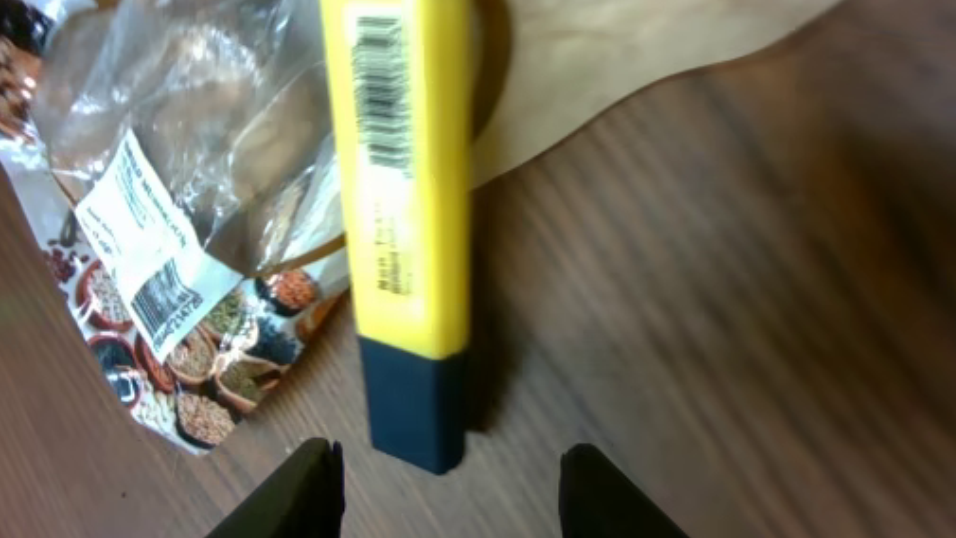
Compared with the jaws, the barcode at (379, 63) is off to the left.
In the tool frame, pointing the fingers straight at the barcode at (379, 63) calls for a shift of 0.5 inches left and 2.2 inches up.
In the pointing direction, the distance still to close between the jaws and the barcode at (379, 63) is 1.6 inches.
